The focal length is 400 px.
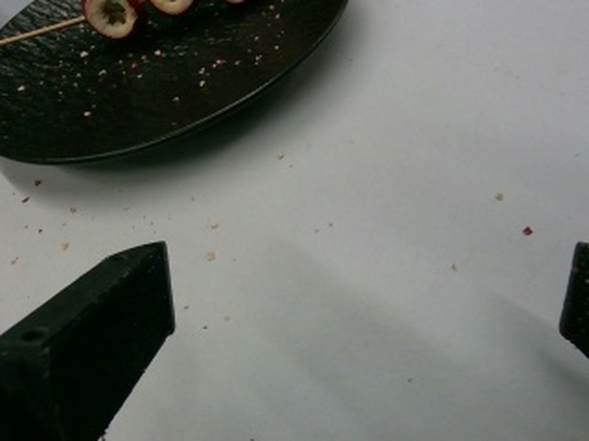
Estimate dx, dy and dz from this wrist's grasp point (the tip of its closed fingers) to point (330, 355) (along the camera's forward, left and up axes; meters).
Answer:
(0.005, 0.008, -0.033)

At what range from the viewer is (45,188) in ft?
0.64

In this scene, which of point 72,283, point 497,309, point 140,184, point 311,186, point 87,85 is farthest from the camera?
point 87,85

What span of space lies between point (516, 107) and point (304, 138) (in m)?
0.09

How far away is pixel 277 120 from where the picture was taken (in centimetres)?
18.1

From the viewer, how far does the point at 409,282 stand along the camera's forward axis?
0.12 metres

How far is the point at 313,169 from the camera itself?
0.16 metres

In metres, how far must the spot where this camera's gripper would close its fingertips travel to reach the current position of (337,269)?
0.02

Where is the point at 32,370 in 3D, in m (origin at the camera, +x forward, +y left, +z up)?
(0.057, 0.035, -0.020)

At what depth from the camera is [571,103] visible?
14.4 centimetres

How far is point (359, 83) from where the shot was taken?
18.1cm

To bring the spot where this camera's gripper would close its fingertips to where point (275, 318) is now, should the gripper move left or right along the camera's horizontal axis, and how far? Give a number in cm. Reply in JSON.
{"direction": "left", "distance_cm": 2.4}

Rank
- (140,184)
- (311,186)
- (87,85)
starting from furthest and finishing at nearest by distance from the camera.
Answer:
(87,85), (140,184), (311,186)

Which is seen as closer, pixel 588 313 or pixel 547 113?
pixel 588 313

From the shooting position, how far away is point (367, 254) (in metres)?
0.13

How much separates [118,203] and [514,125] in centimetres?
16.3

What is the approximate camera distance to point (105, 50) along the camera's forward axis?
236 mm

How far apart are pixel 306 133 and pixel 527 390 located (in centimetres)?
12.3

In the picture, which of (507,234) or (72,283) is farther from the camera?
(507,234)

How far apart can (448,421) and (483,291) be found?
38 millimetres

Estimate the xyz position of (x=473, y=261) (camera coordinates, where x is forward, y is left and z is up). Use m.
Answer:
(0.120, -0.056, -0.013)

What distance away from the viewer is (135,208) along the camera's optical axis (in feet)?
0.56

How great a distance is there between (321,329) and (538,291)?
6.5 cm

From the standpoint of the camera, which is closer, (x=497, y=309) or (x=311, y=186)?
(x=497, y=309)

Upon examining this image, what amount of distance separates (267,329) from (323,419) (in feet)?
0.10

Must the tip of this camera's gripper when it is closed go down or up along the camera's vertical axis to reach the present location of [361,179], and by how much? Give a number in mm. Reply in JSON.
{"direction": "up", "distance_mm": 22}

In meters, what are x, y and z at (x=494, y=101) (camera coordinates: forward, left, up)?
(0.154, -0.081, 0.048)
